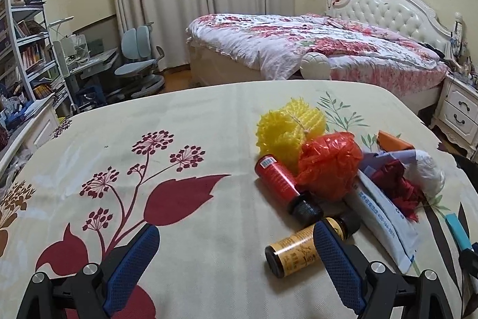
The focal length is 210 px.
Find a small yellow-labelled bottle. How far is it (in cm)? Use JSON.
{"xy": [293, 254], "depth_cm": 11.7}
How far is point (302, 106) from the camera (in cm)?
20.7
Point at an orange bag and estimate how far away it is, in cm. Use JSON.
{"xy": [329, 160], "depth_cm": 13.7}
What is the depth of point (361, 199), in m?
0.141
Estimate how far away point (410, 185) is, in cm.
14.0
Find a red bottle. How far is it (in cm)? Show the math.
Location: (273, 174)
Edge pixels: (278, 199), (295, 184)
Size in pixels = √((295 - 278)² + (199 - 184)²) = 23 px
True size ≈ 1.8 cm
Depth = focal length × true size / size in pixels = 210 × 1.8 / 23 = 16.4 cm
